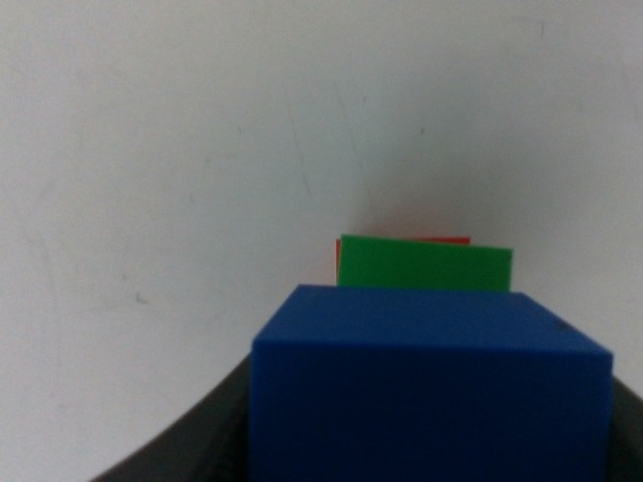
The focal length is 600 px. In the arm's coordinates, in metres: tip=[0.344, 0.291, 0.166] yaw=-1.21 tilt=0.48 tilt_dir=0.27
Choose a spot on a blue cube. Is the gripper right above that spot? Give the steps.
Blue cube: at (430, 390)
Going straight down, the gripper lands at: (405, 407)
Gap right in the picture ≈ 0.001 m
Gap up in the picture ≈ 0.006 m
Picture right, in the arm's axes = (cos(yaw), sin(yaw)) = (cos(-1.21), sin(-1.21)) = (0.353, -0.936)
Picture up, in the arm's axes = (-sin(yaw), cos(yaw)) = (0.936, 0.353)
Move = gap right · picture right + gap up · picture up = 0.001 · (0.353, -0.936) + 0.006 · (0.936, 0.353) = (0.006, 0.001) m
New position = tip + move = (0.344, 0.291) + (0.006, 0.001) = (0.350, 0.292) m
Distance to move = √(0.006² + 0.001²) = 0.006 m
Lined up (within 0.02 m)? 0.006 < 0.02, so yes
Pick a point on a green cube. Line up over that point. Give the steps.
Green cube: at (423, 263)
Going straight down, the gripper lands at: (405, 407)
Gap right in the picture ≈ 0.011 m
Gap up in the picture ≈ 0.034 m
Picture right, in the arm's axes = (cos(yaw), sin(yaw)) = (cos(-1.21), sin(-1.21)) = (0.353, -0.936)
Picture up, in the arm's axes = (-sin(yaw), cos(yaw)) = (0.936, 0.353)
Move = gap right · picture right + gap up · picture up = 0.011 · (0.353, -0.936) + 0.034 · (0.936, 0.353) = (0.036, 0.002) m
New position = tip + move = (0.344, 0.291) + (0.036, 0.002) = (0.380, 0.293) m
Distance to move = √(0.036² + 0.002²) = 0.036 m
Lined up before moving (within 0.02 m)? 0.036 ≥ 0.02, so no
